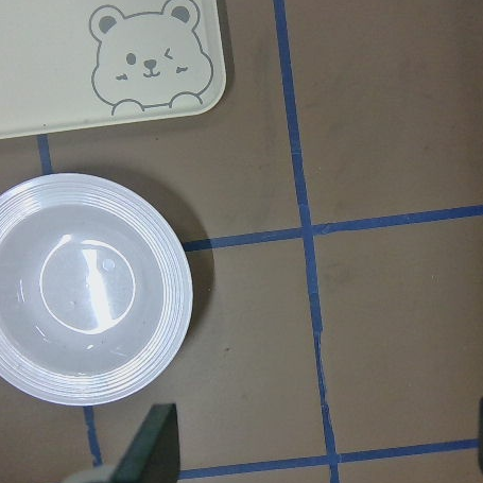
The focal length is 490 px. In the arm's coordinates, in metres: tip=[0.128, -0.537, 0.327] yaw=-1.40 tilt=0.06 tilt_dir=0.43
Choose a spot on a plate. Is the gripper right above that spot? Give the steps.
Plate: pixel (75, 281)
Spot straight below the gripper: (307, 275)
Gap right in the image ≈ -0.229 m
Gap up in the image ≈ -0.001 m
Image right, in the arm's axes = (cos(yaw), sin(yaw)) = (cos(-1.40), sin(-1.40)) = (0.170, -0.985)
Image up, in the arm's axes = (-sin(yaw), cos(yaw)) = (0.985, 0.170)
Move = gap right · image right + gap up · image up = -0.229 · (0.170, -0.985) + (-0.001) · (0.985, 0.170) = (-0.040, 0.225) m
Target = tip + move = (0.128, -0.537) + (-0.040, 0.225) = (0.088, -0.312) m
Length of the move = √((-0.040)² + 0.225²) = 0.229 m
Lined up (within 0.02 m)? 0.229 ≥ 0.02, so no
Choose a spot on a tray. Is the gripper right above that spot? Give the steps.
Tray: pixel (49, 55)
Spot straight below the gripper: (307, 275)
Gap right in the image ≈ -0.241 m
Gap up in the image ≈ 0.215 m
Image right, in the arm's axes = (cos(yaw), sin(yaw)) = (cos(-1.40), sin(-1.40)) = (0.170, -0.985)
Image up, in the arm's axes = (-sin(yaw), cos(yaw)) = (0.985, 0.170)
Move = gap right · image right + gap up · image up = -0.241 · (0.170, -0.985) + 0.215 · (0.985, 0.170) = (0.171, 0.274) m
Target = tip + move = (0.128, -0.537) + (0.171, 0.274) = (0.299, -0.263) m
Length of the move = √(0.171² + 0.274²) = 0.323 m
Lined up (within 0.02 m)? 0.323 ≥ 0.02, so no
